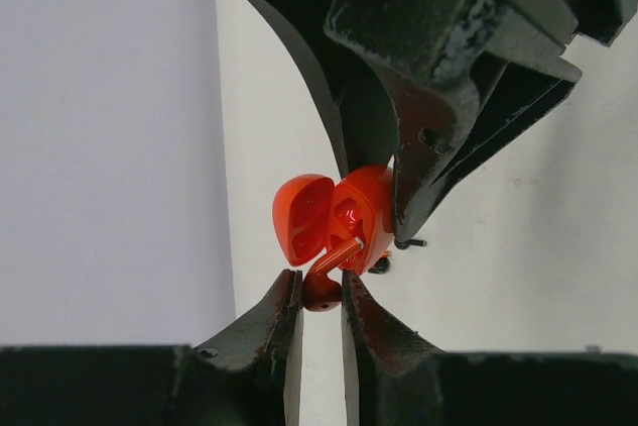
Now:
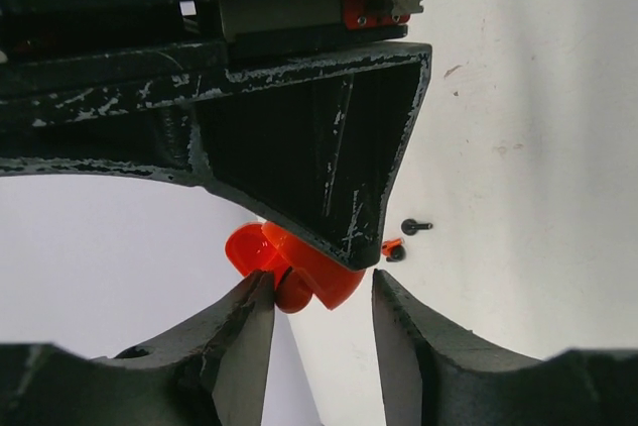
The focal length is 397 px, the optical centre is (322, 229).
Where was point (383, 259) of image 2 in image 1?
[366, 269]
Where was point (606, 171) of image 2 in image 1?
[614, 218]
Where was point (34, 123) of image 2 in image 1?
moved
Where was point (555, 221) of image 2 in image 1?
[555, 257]
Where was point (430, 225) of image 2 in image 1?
[425, 243]
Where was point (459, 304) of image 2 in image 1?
[435, 323]
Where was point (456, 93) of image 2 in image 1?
hidden
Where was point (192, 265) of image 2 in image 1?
[148, 241]
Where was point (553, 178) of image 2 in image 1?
[562, 216]
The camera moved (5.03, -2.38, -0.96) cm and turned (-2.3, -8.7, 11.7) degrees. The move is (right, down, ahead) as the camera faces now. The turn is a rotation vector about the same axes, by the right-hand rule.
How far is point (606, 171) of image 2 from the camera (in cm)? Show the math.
Match in image 1: (614, 218)
Lens distortion: small
Corrected for the turn = (614, 218) rotated by (2.3, 8.7, -11.7) degrees = (709, 125)
Disparity in x = 709 - 606 = 103 px
Pixels from centre = 709 - 322 = 387 px
Depth = (focal length × move right - pixels from centre × move ahead) / disparity = (397 × 5.03 - 387 × (-0.96)) / 103 = (1996.91 - (-371.52)) / 103 = 2368.43 / 103 = 23.0 cm
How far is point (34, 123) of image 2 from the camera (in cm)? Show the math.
Match in image 1: it moved, so can't triangulate
Estimated depth ≈ 6.5 cm
